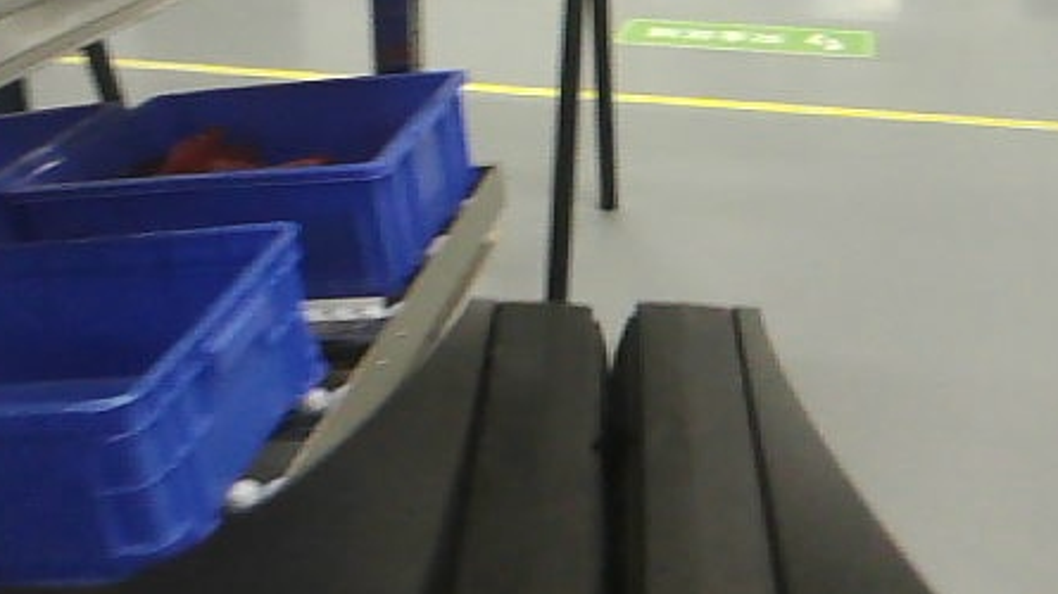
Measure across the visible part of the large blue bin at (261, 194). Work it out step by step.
Real span ≈ 53.1 cm
Opposite edges: (16, 214), (471, 178)
Span in the image = √((471 − 16)² + (214 − 178)²) = 456 px
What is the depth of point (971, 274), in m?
2.555
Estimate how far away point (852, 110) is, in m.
3.397
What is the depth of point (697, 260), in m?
2.669
